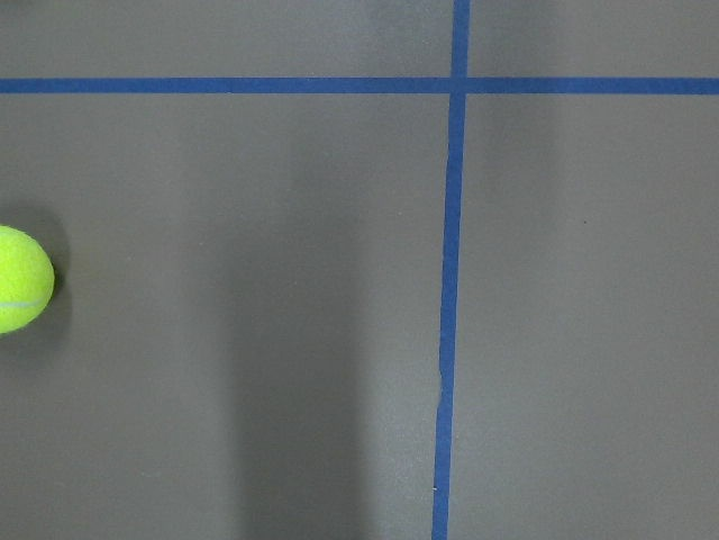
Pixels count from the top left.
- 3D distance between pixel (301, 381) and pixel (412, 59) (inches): 9
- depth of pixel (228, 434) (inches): 14
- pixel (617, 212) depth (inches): 13
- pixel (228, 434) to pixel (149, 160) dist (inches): 8
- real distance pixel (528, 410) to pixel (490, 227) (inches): 5
